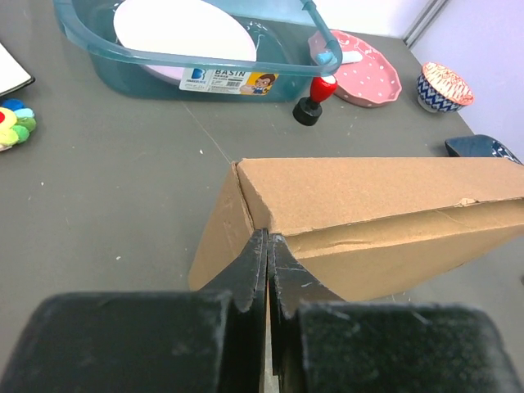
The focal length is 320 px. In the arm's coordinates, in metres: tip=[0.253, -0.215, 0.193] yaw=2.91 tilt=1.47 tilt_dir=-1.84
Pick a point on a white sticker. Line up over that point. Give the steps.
White sticker: pixel (197, 79)
Spot straight below the gripper: (268, 238)
Gap right in the image ≈ -0.045 m
Gap up in the image ≈ 0.267 m
Image right, in the arm's axes = (cos(yaw), sin(yaw)) = (cos(2.91), sin(2.91)) = (-0.973, 0.230)
Image up, in the arm's axes = (-sin(yaw), cos(yaw)) = (-0.230, -0.973)
Move = gap right × image right + gap up × image up = -0.045 × (-0.973, 0.230) + 0.267 × (-0.230, -0.973) = (-0.018, -0.270) m
Target = tip + move = (0.253, -0.215) + (-0.018, -0.270) = (0.235, -0.485) m
Distance to move = √((-0.018)² + (-0.270)²) = 0.271 m
Lined up before moving (within 0.02 m)? 0.271 ≥ 0.02, so no
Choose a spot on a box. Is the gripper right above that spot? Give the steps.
Box: pixel (330, 209)
Spot straight below the gripper: (268, 238)
Gap right in the image ≈ 0.027 m
Gap up in the image ≈ 0.015 m
Image right, in the arm's axes = (cos(yaw), sin(yaw)) = (cos(2.91), sin(2.91)) = (-0.973, 0.230)
Image up, in the arm's axes = (-sin(yaw), cos(yaw)) = (-0.230, -0.973)
Move = gap right × image right + gap up × image up = 0.027 × (-0.973, 0.230) + 0.015 × (-0.230, -0.973) = (-0.030, -0.008) m
Target = tip + move = (0.253, -0.215) + (-0.030, -0.008) = (0.223, -0.223) m
Distance to move = √((-0.030)² + (-0.008)²) = 0.031 m
Lined up (within 0.02 m)? 0.031 ≥ 0.02, so no
